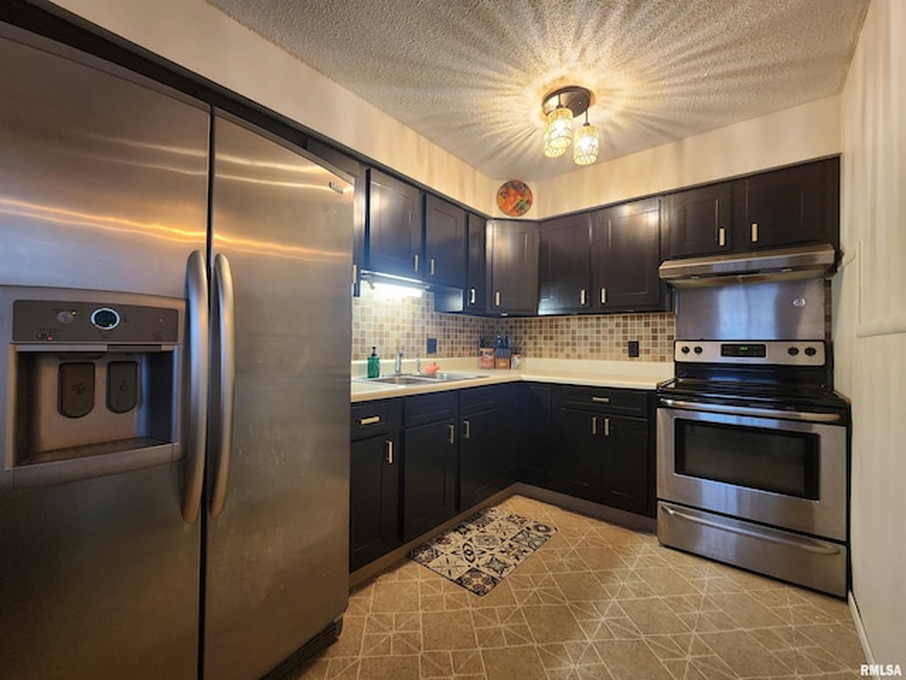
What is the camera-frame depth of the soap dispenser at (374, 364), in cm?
258.6
